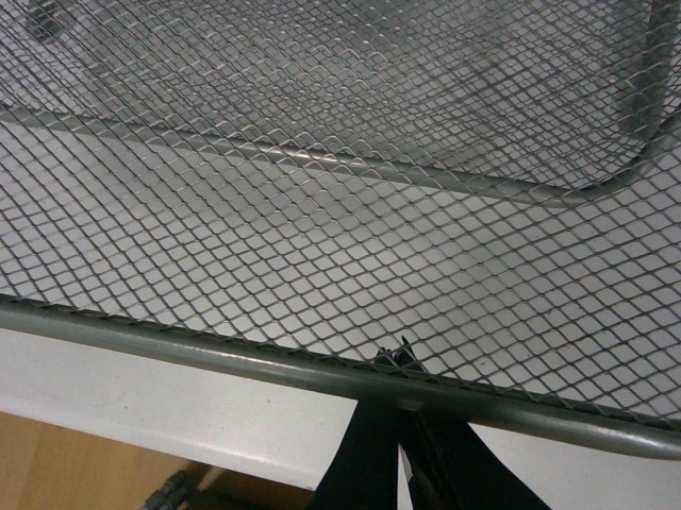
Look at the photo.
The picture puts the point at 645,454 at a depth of 70 mm.
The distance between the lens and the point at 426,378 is 81 mm.
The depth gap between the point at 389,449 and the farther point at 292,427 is 105 mm.
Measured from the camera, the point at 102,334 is 77 mm away.
